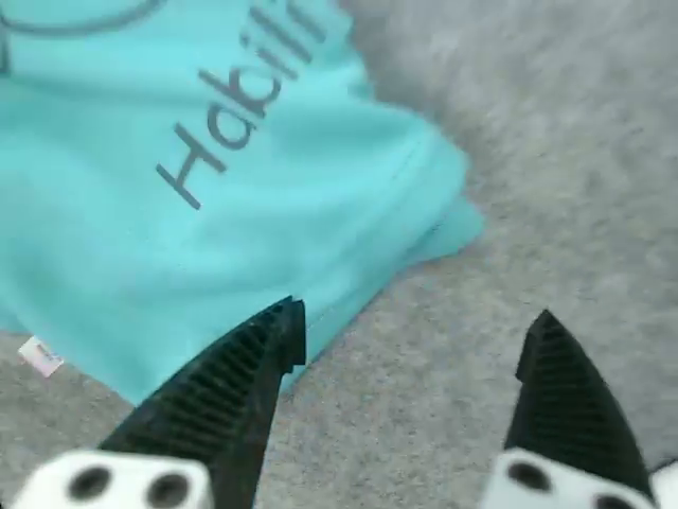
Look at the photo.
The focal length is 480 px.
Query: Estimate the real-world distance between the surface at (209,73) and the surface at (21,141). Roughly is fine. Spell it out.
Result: Seven centimetres.
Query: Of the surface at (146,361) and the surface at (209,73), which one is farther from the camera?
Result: The surface at (146,361).
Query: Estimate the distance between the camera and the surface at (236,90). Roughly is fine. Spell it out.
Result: Fifteen centimetres.
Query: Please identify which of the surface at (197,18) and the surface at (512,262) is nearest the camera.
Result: The surface at (197,18).
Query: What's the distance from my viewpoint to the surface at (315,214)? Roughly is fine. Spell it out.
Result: Sixteen centimetres.
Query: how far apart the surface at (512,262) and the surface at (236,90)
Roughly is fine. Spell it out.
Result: Eleven centimetres.
